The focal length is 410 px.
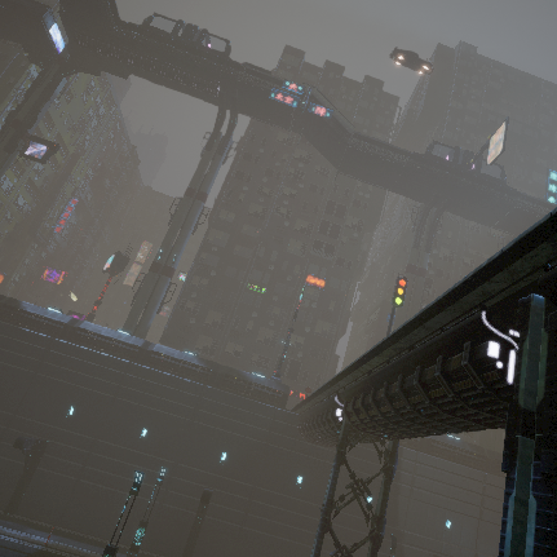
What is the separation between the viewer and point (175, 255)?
40.4 meters

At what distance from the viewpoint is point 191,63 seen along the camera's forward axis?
4378cm

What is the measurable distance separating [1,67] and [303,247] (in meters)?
43.5

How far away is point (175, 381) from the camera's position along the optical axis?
105ft

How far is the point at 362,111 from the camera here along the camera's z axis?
195 feet

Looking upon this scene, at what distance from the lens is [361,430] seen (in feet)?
60.5

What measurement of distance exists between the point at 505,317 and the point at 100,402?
29.4m

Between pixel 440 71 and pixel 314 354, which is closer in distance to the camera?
pixel 314 354

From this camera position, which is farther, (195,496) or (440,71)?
(440,71)

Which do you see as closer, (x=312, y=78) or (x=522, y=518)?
(x=522, y=518)

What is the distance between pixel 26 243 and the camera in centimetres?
6852

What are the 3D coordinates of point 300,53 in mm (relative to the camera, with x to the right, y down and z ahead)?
(3351, -31469, 62099)

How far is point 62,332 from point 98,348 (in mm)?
3008

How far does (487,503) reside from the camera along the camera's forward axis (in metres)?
30.7

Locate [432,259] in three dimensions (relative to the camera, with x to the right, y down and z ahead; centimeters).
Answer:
(1925, -228, 5096)

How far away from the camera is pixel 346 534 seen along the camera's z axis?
1132 inches

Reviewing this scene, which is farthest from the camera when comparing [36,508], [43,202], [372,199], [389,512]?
[43,202]

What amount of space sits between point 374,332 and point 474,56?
1881 inches

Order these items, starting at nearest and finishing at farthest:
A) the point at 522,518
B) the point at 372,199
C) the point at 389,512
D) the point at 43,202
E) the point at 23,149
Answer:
the point at 522,518
the point at 389,512
the point at 23,149
the point at 372,199
the point at 43,202

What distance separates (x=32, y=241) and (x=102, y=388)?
4875cm

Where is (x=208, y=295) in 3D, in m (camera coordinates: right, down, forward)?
(-7.49, 2.01, 45.70)

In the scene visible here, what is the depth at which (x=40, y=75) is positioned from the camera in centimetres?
4650

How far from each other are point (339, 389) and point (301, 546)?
599 inches
